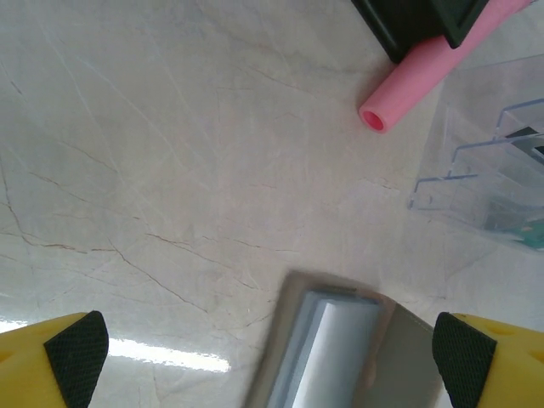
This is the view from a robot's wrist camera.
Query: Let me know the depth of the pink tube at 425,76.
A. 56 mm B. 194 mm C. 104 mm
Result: B
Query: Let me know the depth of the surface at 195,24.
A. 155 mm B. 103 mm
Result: A
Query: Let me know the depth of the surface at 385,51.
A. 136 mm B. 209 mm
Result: B
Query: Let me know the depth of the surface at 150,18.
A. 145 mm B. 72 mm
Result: A
